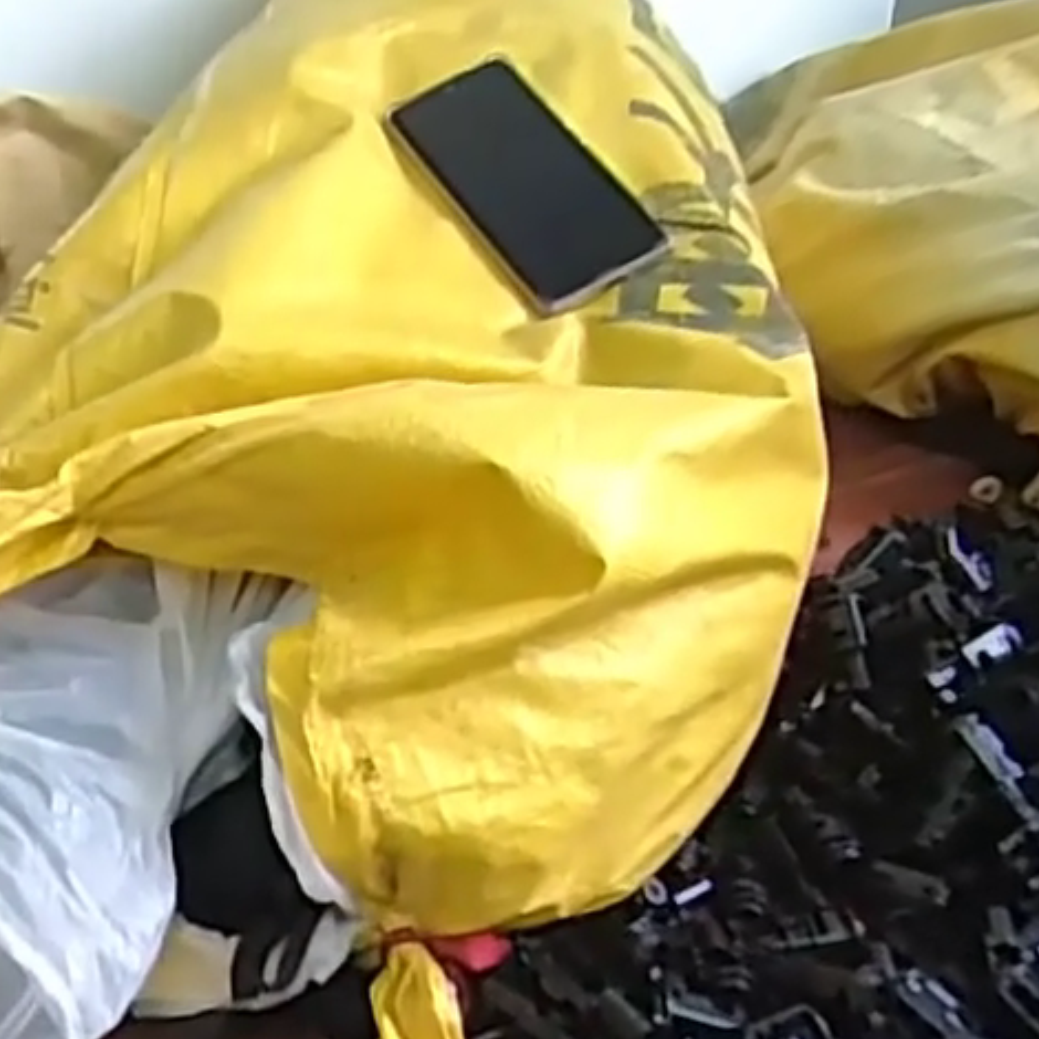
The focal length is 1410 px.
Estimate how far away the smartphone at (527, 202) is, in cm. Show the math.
Edges: (444, 80), (607, 284)
Physical size across the view ≈ 13.5 cm
Apparent size = √((607 - 444)² + (284 - 80)²) = 261 px
Distance = focal length × physical size / apparent size = 1410 × 13.5 / 261 = 72.9 cm
